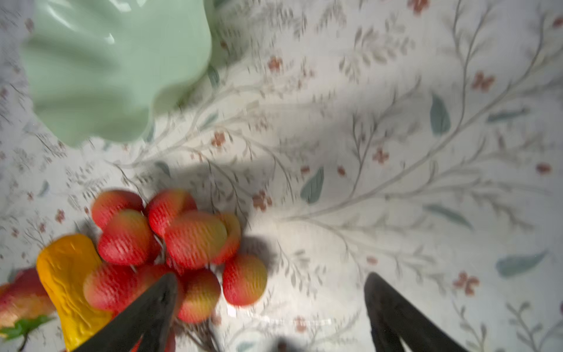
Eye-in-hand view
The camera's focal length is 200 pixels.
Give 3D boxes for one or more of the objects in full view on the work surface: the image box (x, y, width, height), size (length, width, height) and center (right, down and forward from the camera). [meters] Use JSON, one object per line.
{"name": "red fruit", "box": [223, 255, 44, 51], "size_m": [0.033, 0.031, 0.034], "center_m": [-0.027, 0.078, 0.169]}

